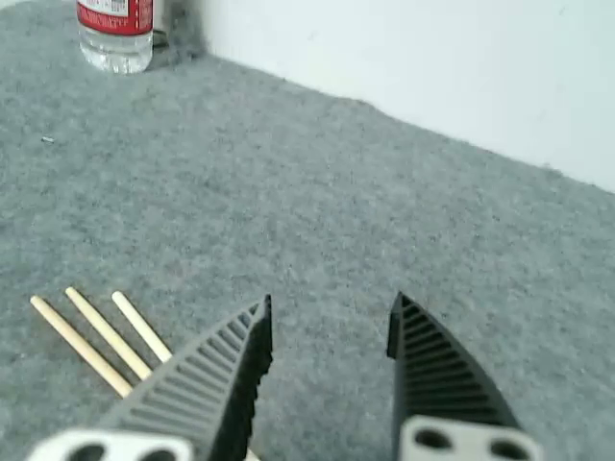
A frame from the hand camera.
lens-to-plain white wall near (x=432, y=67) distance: 399 millimetres.
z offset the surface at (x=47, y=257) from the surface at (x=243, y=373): 148 millimetres.
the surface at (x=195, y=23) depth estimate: 446 millimetres.
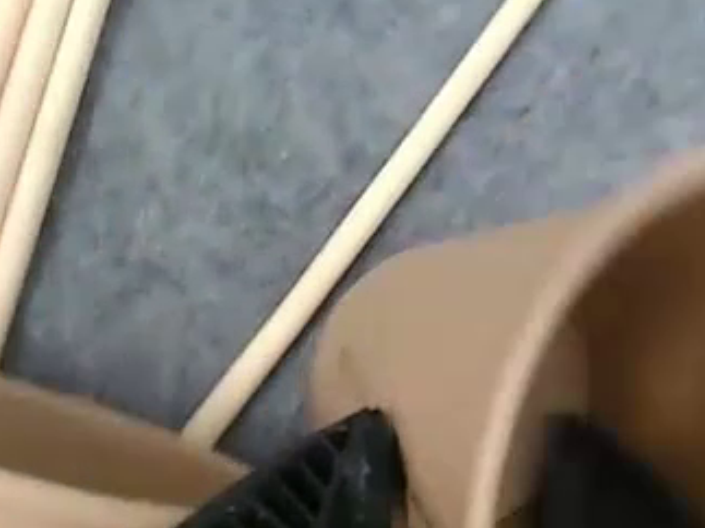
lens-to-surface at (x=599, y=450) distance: 126 millimetres.
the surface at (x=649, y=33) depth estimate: 204 millimetres.
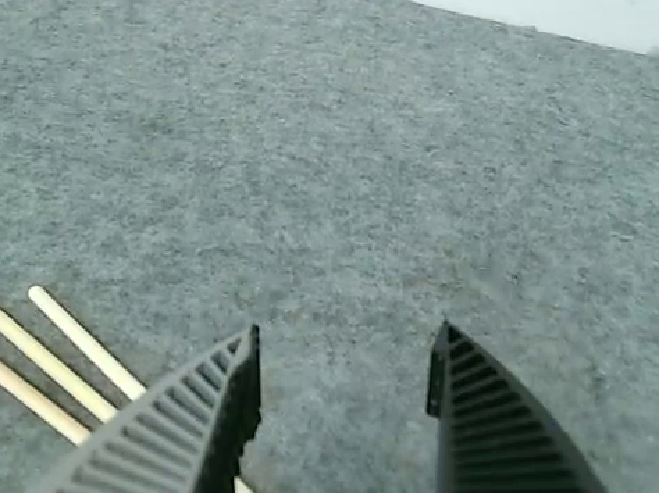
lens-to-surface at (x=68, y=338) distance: 221 millimetres.
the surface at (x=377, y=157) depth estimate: 308 millimetres.
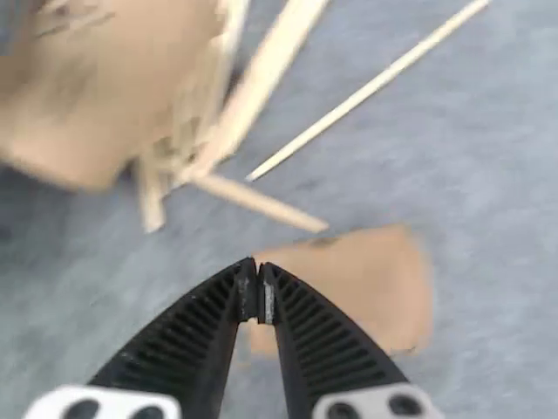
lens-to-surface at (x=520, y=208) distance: 307 millimetres.
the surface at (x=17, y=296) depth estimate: 205 millimetres.
